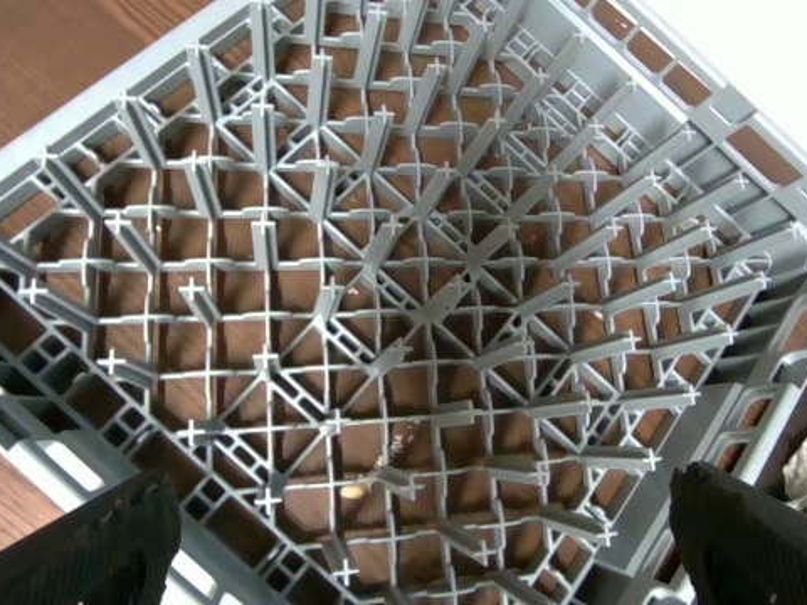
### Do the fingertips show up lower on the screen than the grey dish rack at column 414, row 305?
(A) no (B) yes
B

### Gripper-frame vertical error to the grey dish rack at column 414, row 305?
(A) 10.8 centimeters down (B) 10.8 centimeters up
A

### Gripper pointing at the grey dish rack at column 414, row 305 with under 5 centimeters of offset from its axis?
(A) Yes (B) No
B

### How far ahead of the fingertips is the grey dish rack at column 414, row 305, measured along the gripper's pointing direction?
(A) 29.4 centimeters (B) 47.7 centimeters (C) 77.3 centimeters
A

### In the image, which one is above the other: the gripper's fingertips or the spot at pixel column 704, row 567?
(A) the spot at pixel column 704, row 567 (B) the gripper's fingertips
B

